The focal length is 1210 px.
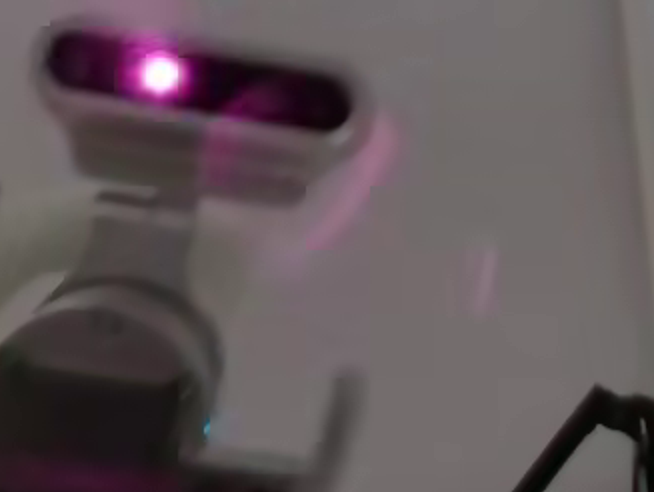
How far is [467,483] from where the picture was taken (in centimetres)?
85.4

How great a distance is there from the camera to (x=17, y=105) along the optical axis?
0.735 metres

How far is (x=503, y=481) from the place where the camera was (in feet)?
2.833

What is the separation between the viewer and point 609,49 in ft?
2.849

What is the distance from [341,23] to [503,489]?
13.51 inches

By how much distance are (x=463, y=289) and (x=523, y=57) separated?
0.554ft

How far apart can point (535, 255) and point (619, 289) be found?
0.243ft

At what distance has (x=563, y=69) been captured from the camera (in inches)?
33.79

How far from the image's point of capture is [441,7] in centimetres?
82.3

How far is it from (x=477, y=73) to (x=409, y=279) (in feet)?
0.496

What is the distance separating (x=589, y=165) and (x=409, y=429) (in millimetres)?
229

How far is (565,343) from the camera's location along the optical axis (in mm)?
879

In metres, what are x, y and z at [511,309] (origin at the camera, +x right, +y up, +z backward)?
(0.130, -0.044, -0.863)

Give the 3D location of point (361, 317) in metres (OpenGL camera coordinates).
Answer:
(0.023, -0.048, -0.820)

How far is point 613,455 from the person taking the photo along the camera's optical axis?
0.880 m

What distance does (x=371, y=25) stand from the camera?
2.654ft

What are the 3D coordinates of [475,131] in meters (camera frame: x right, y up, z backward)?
(0.103, 0.080, -0.841)

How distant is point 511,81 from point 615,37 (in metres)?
0.088
